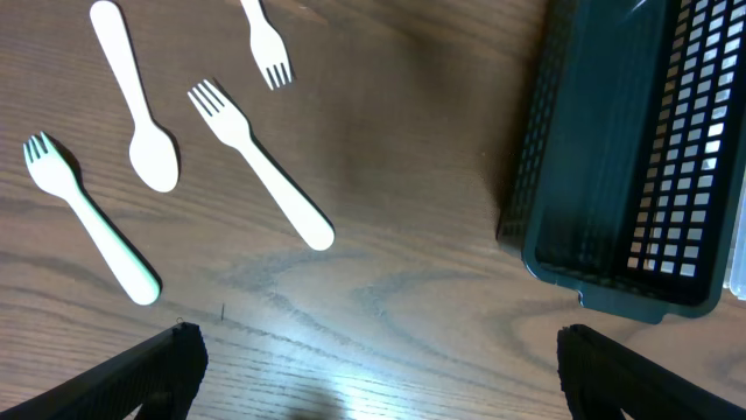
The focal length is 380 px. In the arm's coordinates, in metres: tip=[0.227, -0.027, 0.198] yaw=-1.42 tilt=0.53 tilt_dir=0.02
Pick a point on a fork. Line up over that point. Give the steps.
Fork: at (53, 175)
Going straight down, the gripper lands at: (354, 271)
Gap right in the picture ≈ -0.232 m
Gap up in the picture ≈ 0.072 m
Picture right, in the arm's axes = (cos(yaw), sin(yaw)) = (cos(-1.42), sin(-1.42)) = (0.150, -0.989)
Picture up, in the arm's axes = (-sin(yaw), cos(yaw)) = (0.989, 0.150)
Move = gap right * picture right + gap up * picture up = -0.232 * (0.150, -0.989) + 0.072 * (0.989, 0.150) = (0.036, 0.240) m
Goal = tip + move = (0.227, -0.027) + (0.036, 0.240) = (0.263, 0.213) m
Length of the move = sqrt(0.036^2 + 0.240^2) = 0.243 m
Lined up before the move (within 0.02 m)? 0.243 >= 0.02, so no
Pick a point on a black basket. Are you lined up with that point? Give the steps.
Black basket: at (618, 217)
Going straight down, the gripper lands at: (354, 271)
Gap right in the picture ≈ 0.219 m
Gap up in the picture ≈ 0.046 m
Picture right, in the arm's axes = (cos(yaw), sin(yaw)) = (cos(-1.42), sin(-1.42)) = (0.150, -0.989)
Picture up, in the arm's axes = (-sin(yaw), cos(yaw)) = (0.989, 0.150)
Move = gap right * picture right + gap up * picture up = 0.219 * (0.150, -0.989) + 0.046 * (0.989, 0.150) = (0.078, -0.210) m
Goal = tip + move = (0.227, -0.027) + (0.078, -0.210) = (0.305, -0.237) m
Length of the move = sqrt(0.078^2 + (-0.210)^2) = 0.224 m
Lined up (within 0.02 m)? 0.224 >= 0.02, so no
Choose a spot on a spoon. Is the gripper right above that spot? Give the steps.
Spoon: at (152, 146)
Going straight down, the gripper lands at: (354, 271)
Gap right in the picture ≈ -0.160 m
Gap up in the picture ≈ 0.097 m
Picture right, in the arm's axes = (cos(yaw), sin(yaw)) = (cos(-1.42), sin(-1.42)) = (0.150, -0.989)
Picture up, in the arm's axes = (-sin(yaw), cos(yaw)) = (0.989, 0.150)
Move = gap right * picture right + gap up * picture up = -0.160 * (0.150, -0.989) + 0.097 * (0.989, 0.150) = (0.072, 0.173) m
Goal = tip + move = (0.227, -0.027) + (0.072, 0.173) = (0.299, 0.146) m
Length of the move = sqrt(0.072^2 + 0.173^2) = 0.187 m
Lined up (within 0.02 m)? 0.187 >= 0.02, so no
